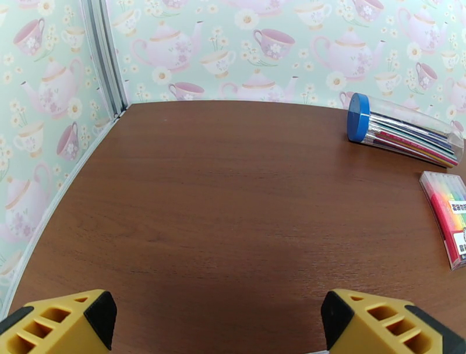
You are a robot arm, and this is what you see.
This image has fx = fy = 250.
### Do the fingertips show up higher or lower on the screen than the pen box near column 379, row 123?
lower

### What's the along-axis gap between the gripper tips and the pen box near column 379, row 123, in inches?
roughly 7.7 inches

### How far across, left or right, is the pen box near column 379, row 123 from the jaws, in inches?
7.7 inches right

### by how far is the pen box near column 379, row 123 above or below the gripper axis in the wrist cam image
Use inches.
1.4 inches up

